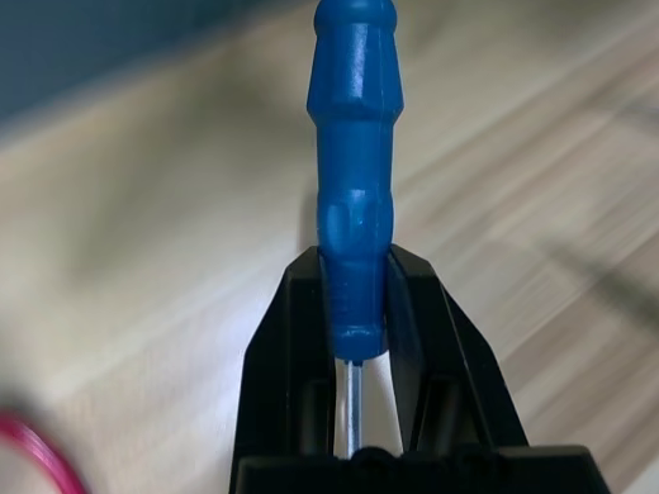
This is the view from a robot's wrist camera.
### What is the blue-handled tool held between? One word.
Jaws

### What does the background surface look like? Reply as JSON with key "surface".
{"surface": "light wood grain"}

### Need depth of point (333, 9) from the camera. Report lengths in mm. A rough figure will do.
Estimated at 113mm.

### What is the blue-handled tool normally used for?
It is used for tightening and loosening screws.

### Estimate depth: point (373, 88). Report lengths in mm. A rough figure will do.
Estimated at 112mm.

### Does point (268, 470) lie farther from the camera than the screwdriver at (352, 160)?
nope

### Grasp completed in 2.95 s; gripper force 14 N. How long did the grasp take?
2.95 s

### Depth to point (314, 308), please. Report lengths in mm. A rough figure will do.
Around 96mm.

